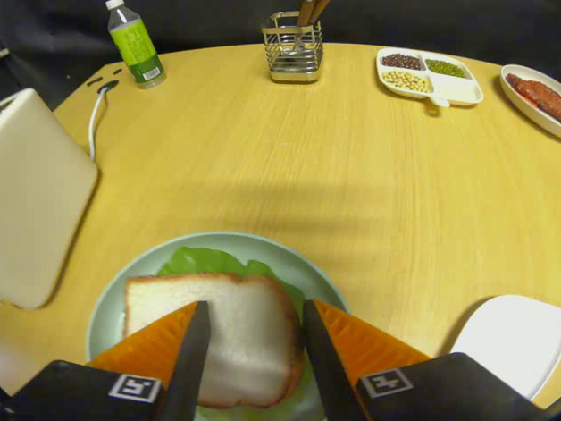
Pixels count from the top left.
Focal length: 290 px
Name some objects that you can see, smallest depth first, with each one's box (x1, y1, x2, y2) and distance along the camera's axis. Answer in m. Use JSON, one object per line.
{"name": "white divided tray", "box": [376, 47, 484, 107], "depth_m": 0.320}
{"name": "metal wire basket", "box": [262, 11, 323, 82], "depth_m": 0.392}

